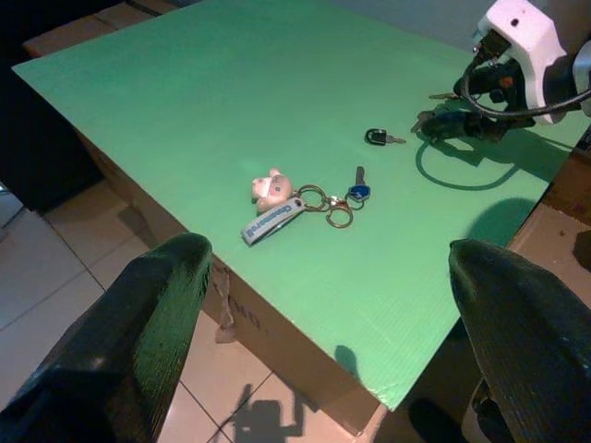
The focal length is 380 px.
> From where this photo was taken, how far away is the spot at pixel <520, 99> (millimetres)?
312
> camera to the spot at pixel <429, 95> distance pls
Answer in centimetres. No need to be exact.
45
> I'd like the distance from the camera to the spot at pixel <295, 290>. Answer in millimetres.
288
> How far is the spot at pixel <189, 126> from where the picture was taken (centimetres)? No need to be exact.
41
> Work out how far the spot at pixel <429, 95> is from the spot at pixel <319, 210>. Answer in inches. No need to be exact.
9
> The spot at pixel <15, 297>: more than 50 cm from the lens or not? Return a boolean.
true
